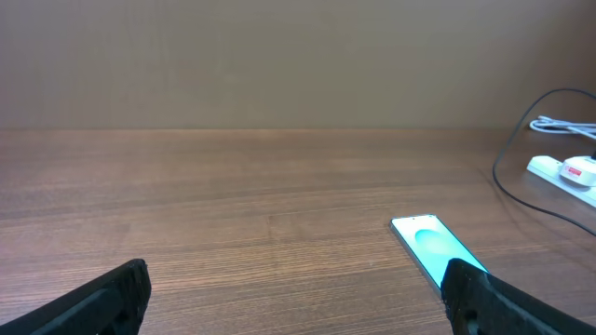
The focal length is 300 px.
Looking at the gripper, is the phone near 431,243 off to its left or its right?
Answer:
right
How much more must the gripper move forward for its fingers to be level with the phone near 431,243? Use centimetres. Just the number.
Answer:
21.0
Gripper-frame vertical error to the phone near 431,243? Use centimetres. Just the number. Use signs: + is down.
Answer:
16.4
